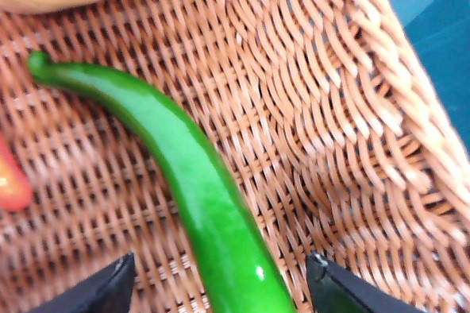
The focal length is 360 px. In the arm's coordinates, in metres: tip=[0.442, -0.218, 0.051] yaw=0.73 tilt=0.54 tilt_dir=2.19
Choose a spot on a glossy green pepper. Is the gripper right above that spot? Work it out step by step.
Glossy green pepper: at (207, 214)
Going straight down, the gripper lands at: (221, 264)
Offset right in the image: about -0.006 m
Offset up in the image: about 0.017 m
Image right, in the arm's axes = (cos(yaw), sin(yaw)) = (cos(0.73), sin(0.73)) = (0.745, 0.667)
Image up, in the arm's axes = (-sin(yaw), cos(yaw)) = (-0.667, 0.745)
Move = offset right * image right + offset up * image up = -0.006 * (0.745, 0.667) + 0.017 * (-0.667, 0.745) = (-0.016, 0.009) m
New position = tip + move = (0.442, -0.218) + (-0.016, 0.009) = (0.426, -0.209) m
Length of the move = sqrt((-0.016)^2 + 0.009^2) = 0.018 m
Lined up (within 0.02 m)? 0.018 < 0.02, so yes
